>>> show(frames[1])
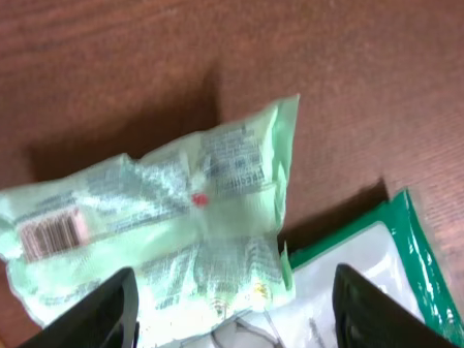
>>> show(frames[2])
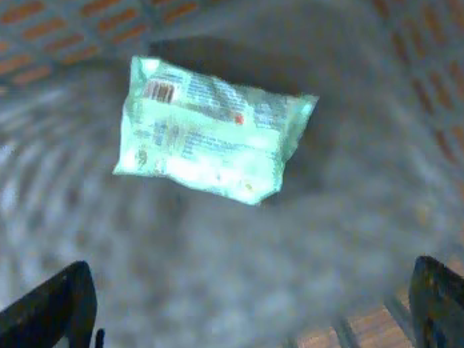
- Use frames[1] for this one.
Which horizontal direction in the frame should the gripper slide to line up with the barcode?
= left
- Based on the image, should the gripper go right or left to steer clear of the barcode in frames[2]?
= right
